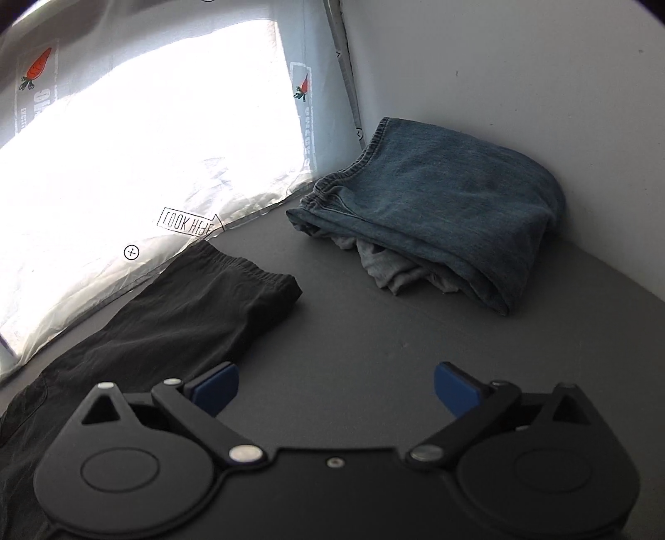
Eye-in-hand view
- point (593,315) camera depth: 25.4 cm
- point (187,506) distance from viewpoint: 3.8 cm
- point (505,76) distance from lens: 28.9 cm
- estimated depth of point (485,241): 25.3 cm
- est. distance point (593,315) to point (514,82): 30.0 cm
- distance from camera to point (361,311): 30.9 cm
